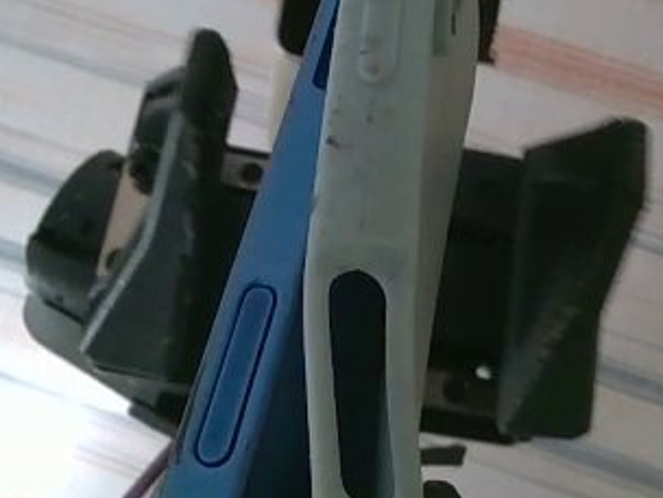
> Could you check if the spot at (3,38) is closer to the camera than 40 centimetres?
no
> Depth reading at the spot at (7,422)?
79.2 centimetres
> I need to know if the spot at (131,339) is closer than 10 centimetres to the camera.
no
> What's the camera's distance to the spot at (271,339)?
9.0 centimetres
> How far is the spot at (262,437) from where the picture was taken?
8.7 centimetres
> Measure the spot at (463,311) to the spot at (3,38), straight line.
67.8 centimetres
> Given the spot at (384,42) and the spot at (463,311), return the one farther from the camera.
the spot at (463,311)
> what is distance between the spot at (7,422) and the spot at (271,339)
77.2 centimetres
